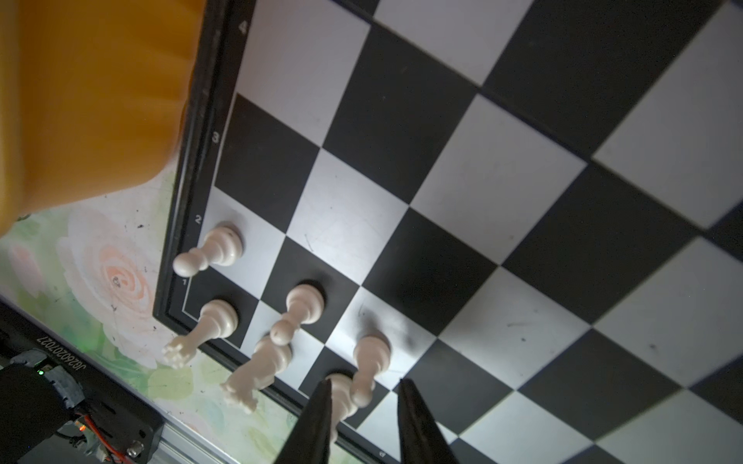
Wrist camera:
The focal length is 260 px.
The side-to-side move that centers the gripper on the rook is 68 millimetres to the left.
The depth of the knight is 112 millimetres.
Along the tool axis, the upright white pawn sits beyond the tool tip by 13 millimetres.
